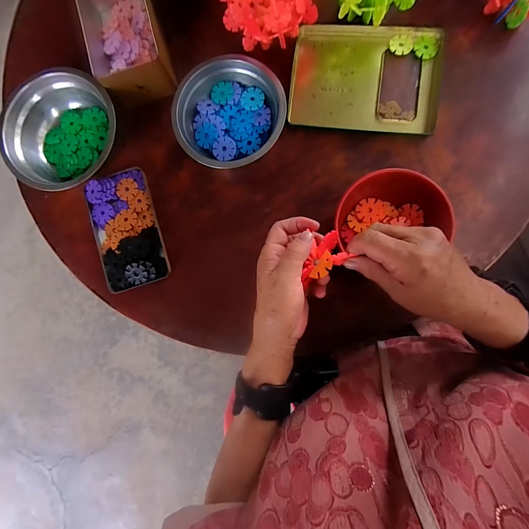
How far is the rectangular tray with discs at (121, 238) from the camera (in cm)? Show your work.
Opposite edges: (112, 174), (142, 286)
Actual size ≈ 16.6 cm
Size in the image = √((142 - 112)² + (286 - 174)²) = 116 px
Focal length ≈ 260 px
Depth = focal length × actual size / size in the image = 260 × 16.6 / 116 = 37.2 cm
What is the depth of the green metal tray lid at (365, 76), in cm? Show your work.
Opposite edges: (290, 79), (440, 79)
Actual size ≈ 21.0 cm
Size in the image = 440 - 290 = 150 px
Depth = focal length × actual size / size in the image = 260 × 21.0 / 150 = 36.4 cm
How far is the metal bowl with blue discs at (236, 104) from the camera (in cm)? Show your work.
Opposite edges: (171, 111), (286, 111)
Actual size ≈ 15.8 cm
Size in the image = 286 - 171 = 115 px
Depth = focal length × actual size / size in the image = 260 × 15.8 / 115 = 35.7 cm
